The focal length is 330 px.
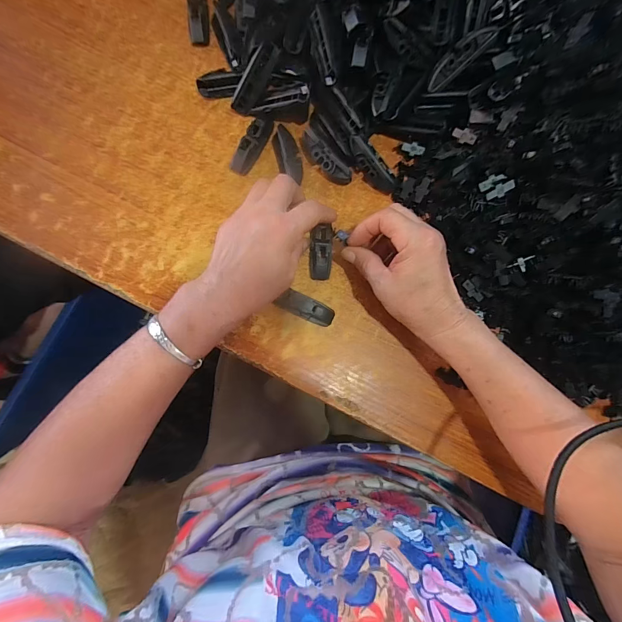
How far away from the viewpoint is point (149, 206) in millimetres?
347

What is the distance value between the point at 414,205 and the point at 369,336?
0.155 meters

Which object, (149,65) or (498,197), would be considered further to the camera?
(149,65)

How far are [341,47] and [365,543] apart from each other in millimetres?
448

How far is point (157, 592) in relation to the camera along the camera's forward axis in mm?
227

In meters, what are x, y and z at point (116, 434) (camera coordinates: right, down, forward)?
(-0.142, 0.090, 0.238)

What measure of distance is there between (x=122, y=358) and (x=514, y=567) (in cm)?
33.3

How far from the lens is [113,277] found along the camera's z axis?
13.10 inches

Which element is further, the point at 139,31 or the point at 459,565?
the point at 139,31

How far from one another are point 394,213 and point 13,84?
17.02 inches

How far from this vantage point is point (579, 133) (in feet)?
0.893

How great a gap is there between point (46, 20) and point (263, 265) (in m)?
0.399

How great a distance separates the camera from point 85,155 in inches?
13.72

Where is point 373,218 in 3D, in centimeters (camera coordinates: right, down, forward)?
(5.6, -8.3, 29.2)

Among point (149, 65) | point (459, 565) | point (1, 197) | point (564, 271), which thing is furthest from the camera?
point (149, 65)

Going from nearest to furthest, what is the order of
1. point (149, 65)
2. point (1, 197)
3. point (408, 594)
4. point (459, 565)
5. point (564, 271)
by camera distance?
point (408, 594) < point (459, 565) < point (564, 271) < point (1, 197) < point (149, 65)

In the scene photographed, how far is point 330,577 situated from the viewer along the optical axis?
222 mm

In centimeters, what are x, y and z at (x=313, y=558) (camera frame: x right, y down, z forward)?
(0.2, 17.9, 23.5)

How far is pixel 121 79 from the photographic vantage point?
0.366 meters

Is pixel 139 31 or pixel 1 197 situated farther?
pixel 139 31

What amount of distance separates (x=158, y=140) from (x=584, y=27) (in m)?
0.411

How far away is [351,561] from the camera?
0.231 m

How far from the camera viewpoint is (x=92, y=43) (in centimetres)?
36.8
